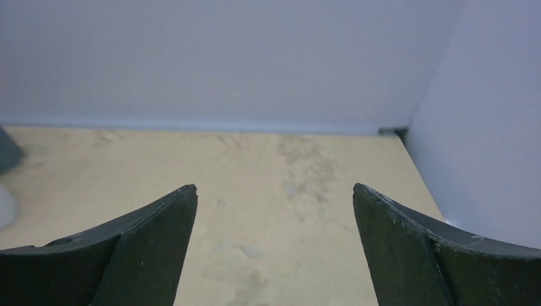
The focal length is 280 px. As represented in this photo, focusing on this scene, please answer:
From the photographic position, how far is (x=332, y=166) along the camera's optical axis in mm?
490

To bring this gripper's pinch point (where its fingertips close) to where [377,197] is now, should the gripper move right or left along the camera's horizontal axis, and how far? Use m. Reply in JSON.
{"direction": "right", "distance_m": 0.046}

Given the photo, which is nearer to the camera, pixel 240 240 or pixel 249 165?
pixel 240 240

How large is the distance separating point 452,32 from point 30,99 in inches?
31.38

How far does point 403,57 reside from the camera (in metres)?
0.493

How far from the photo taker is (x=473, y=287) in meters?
0.061

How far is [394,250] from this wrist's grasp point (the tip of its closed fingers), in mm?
67

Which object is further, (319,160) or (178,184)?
(319,160)

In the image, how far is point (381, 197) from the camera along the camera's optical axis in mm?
119

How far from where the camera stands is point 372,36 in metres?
0.470

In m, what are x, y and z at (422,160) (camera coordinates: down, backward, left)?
(0.008, -0.542, -0.288)

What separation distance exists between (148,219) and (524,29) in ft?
1.481

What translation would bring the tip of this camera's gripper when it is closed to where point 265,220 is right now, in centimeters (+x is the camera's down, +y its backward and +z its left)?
(6.5, -25.1, 1.3)

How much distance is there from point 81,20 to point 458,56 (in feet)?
2.044

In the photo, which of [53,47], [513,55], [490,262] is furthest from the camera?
[53,47]

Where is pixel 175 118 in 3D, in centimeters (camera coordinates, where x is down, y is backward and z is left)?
(-7.9, -57.4, 20.8)

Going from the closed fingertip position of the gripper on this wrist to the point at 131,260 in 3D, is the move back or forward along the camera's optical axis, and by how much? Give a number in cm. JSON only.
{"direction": "back", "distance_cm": 6.9}

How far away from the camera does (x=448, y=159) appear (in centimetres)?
46.0

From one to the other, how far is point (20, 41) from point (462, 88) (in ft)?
2.439

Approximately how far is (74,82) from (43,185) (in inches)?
8.28

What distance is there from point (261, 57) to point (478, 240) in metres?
0.470

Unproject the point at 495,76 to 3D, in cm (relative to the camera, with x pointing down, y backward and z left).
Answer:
(-10.9, -37.0, -29.7)

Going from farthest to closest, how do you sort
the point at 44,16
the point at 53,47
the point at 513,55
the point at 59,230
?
1. the point at 53,47
2. the point at 44,16
3. the point at 59,230
4. the point at 513,55

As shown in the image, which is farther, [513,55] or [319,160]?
[319,160]

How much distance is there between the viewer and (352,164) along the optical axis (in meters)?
0.495

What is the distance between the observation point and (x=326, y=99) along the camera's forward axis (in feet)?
1.803

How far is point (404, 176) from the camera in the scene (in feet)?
1.568
